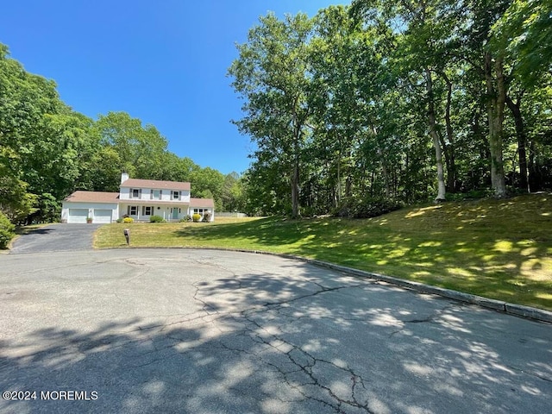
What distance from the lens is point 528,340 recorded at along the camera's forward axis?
361 centimetres

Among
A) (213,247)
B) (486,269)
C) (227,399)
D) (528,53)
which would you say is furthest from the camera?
(213,247)

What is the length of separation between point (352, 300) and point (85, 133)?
2928cm

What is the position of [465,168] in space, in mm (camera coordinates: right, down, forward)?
(14200, -2879, 20469)

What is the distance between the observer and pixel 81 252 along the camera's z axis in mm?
11969

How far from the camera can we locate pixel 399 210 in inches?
644

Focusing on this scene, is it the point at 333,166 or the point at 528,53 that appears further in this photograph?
the point at 333,166

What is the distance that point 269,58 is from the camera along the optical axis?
2138cm

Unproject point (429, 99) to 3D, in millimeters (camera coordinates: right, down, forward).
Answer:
(8577, -5982, 15203)

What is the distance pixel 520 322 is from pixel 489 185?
19.6 m

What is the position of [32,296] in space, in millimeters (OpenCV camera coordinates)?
(-4213, 1544, 4719)

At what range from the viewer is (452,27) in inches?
515

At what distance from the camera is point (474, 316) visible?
4.47m

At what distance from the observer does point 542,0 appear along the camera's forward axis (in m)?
5.99

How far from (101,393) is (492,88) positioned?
18.6 m

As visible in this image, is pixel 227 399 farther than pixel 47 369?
No

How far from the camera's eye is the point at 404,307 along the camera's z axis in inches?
189

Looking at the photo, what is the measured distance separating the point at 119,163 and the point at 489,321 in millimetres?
50444

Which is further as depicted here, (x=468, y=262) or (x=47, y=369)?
(x=468, y=262)

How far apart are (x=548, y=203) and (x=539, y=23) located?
8653mm

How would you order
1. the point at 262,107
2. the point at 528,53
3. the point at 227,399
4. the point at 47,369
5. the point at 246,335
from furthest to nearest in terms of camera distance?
the point at 262,107
the point at 528,53
the point at 246,335
the point at 47,369
the point at 227,399

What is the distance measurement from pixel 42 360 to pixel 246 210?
56125 millimetres

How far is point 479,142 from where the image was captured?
18266 mm
